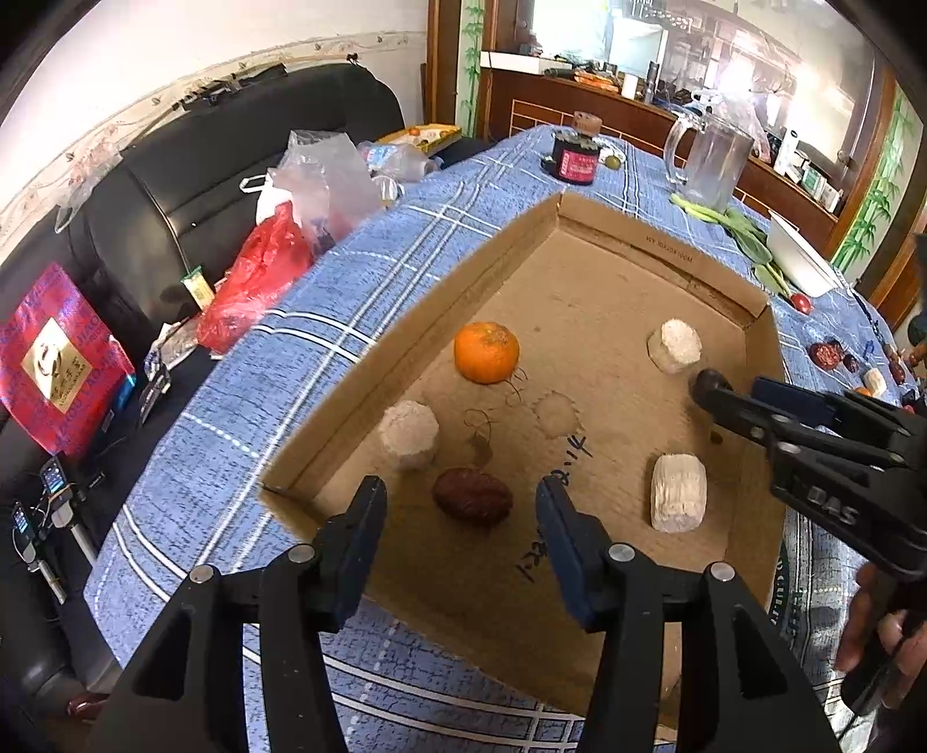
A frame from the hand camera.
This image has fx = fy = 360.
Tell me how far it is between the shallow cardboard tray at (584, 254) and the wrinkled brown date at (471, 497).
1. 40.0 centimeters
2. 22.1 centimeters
2.
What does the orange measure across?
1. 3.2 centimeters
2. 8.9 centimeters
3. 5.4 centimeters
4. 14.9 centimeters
1.
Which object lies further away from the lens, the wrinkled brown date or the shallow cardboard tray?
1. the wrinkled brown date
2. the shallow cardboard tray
2.
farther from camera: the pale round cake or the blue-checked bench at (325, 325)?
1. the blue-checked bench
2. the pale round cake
1.
